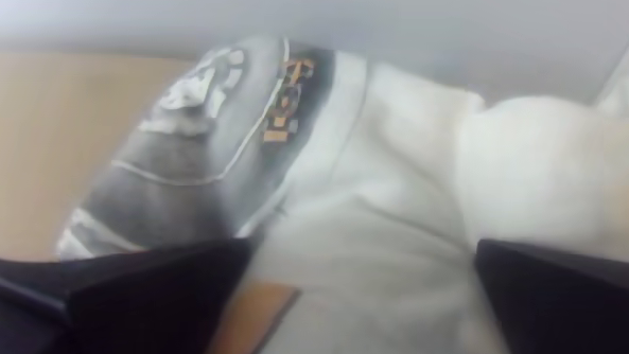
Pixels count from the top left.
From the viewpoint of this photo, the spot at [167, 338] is 2.7 inches away.
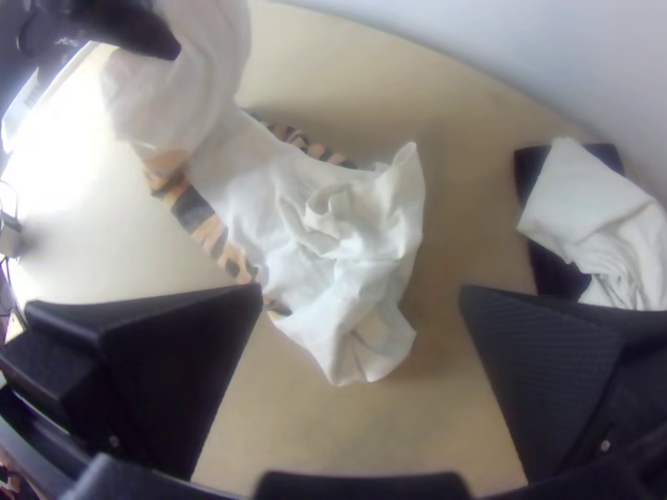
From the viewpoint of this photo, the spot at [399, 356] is 10.8 inches away.
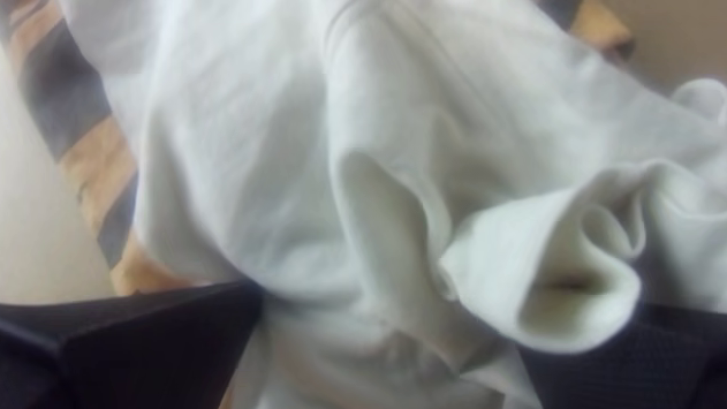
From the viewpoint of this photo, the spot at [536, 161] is 3.1 inches away.
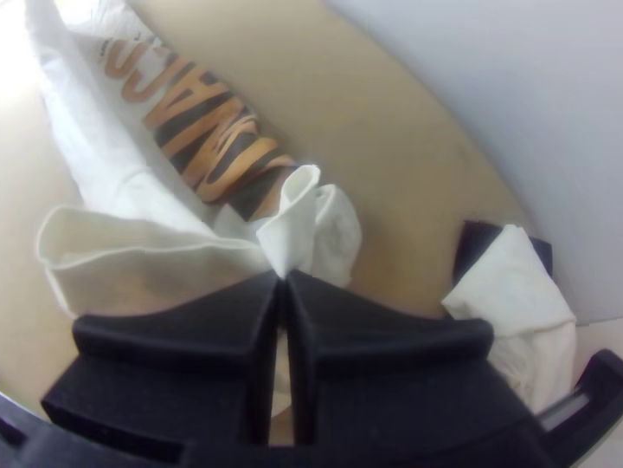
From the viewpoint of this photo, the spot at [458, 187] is 14.2 inches away.
